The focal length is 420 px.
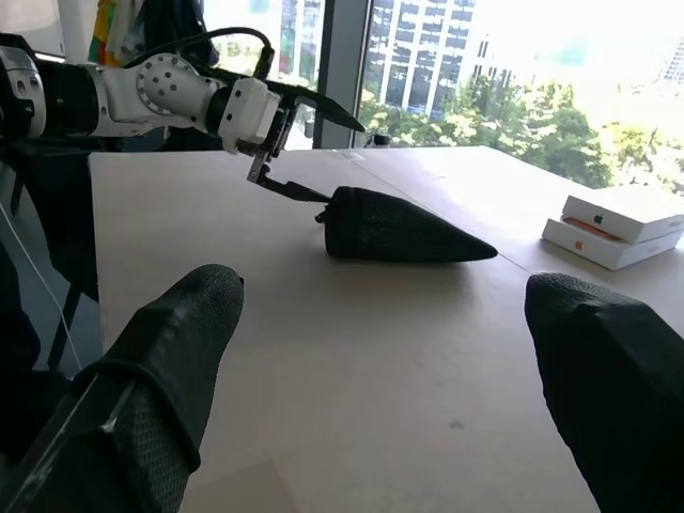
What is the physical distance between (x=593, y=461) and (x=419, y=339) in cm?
24.2

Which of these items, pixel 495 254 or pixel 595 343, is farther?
pixel 495 254

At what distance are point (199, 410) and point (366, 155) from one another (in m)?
0.727

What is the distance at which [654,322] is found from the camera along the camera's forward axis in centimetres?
6.7

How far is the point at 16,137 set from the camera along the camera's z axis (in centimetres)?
32.7

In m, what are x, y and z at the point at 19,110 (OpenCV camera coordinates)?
(-0.240, -0.111, 0.314)

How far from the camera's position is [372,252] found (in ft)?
1.319

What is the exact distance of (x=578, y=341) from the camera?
73 millimetres

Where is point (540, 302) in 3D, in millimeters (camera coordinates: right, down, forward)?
(43, 10, 90)

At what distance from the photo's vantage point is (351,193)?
0.403 meters

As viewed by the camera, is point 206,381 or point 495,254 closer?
point 206,381

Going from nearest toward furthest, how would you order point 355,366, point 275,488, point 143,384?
point 143,384 → point 275,488 → point 355,366

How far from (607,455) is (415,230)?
0.343m

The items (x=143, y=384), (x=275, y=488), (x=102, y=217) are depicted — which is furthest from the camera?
(x=102, y=217)

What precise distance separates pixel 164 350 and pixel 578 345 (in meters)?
0.069

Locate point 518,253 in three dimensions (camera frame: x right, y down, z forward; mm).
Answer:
(201, -5, 468)

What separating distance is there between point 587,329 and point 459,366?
23.0 centimetres

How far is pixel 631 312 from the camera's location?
7.0 cm

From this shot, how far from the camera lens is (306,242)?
0.414 m

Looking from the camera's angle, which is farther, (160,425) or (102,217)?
(102,217)

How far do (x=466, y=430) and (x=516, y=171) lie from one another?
668mm

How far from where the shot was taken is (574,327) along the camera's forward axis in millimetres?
75

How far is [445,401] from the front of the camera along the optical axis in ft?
0.845
